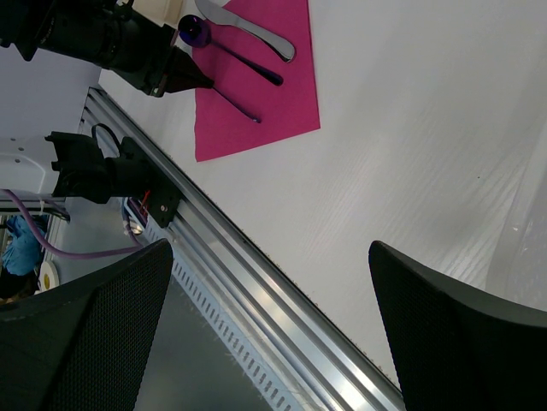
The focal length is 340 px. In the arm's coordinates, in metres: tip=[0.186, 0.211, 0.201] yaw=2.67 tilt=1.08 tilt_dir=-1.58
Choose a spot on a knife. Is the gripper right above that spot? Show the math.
Knife: pixel (223, 17)
Spot straight below the gripper: (409, 233)
Offset right in the picture ≈ -0.233 m
Offset up in the picture ≈ 0.277 m
Picture right, in the arm's axes = (cos(yaw), sin(yaw)) = (cos(2.67), sin(2.67)) = (-0.891, 0.454)
Picture up, in the arm's axes = (-sin(yaw), cos(yaw)) = (-0.454, -0.891)
Move = offset right · picture right + offset up · picture up = -0.233 · (-0.891, 0.454) + 0.277 · (-0.454, -0.891) = (0.082, -0.353) m
Goal = tip + move = (0.186, 0.211) + (0.082, -0.353) = (0.268, -0.142) m
Distance to move = √(0.082² + (-0.353)²) = 0.362 m
Lined up (within 0.02 m)? 0.362 ≥ 0.02, so no
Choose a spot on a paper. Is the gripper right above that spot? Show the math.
Paper: pixel (287, 109)
Spot straight below the gripper: (409, 233)
Offset right in the picture ≈ -0.132 m
Offset up in the picture ≈ 0.135 m
Picture right, in the arm's axes = (cos(yaw), sin(yaw)) = (cos(2.67), sin(2.67)) = (-0.891, 0.454)
Picture up, in the arm's axes = (-sin(yaw), cos(yaw)) = (-0.454, -0.891)
Move = offset right · picture right + offset up · picture up = -0.132 · (-0.891, 0.454) + 0.135 · (-0.454, -0.891) = (0.056, -0.180) m
Goal = tip + move = (0.186, 0.211) + (0.056, -0.180) = (0.242, 0.031) m
Distance to move = √(0.056² + (-0.180)²) = 0.189 m
Lined up (within 0.02 m)? 0.189 ≥ 0.02, so no
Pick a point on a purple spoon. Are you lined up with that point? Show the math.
Purple spoon: pixel (194, 30)
Spot straight below the gripper: (409, 233)
Offset right in the picture ≈ -0.275 m
Offset up in the picture ≈ 0.268 m
Picture right, in the arm's axes = (cos(yaw), sin(yaw)) = (cos(2.67), sin(2.67)) = (-0.891, 0.454)
Picture up, in the arm's axes = (-sin(yaw), cos(yaw)) = (-0.454, -0.891)
Move = offset right · picture right + offset up · picture up = -0.275 · (-0.891, 0.454) + 0.268 · (-0.454, -0.891) = (0.123, -0.364) m
Goal = tip + move = (0.186, 0.211) + (0.123, -0.364) = (0.309, -0.153) m
Distance to move = √(0.123² + (-0.364)²) = 0.384 m
Lined up (within 0.02 m)? 0.384 ≥ 0.02, so no
